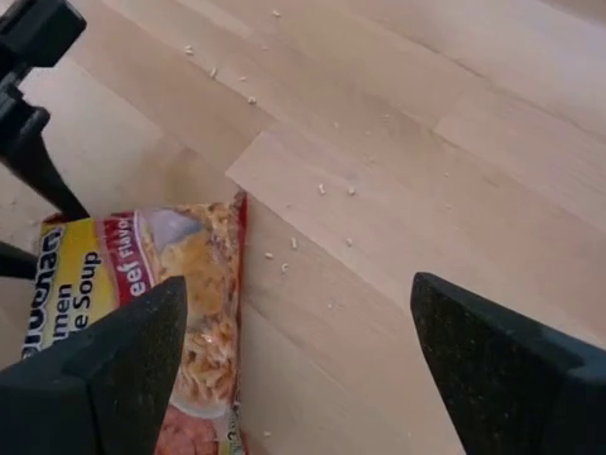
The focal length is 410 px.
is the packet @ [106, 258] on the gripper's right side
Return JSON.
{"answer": false}

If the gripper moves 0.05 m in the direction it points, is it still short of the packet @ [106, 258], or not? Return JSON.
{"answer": true}

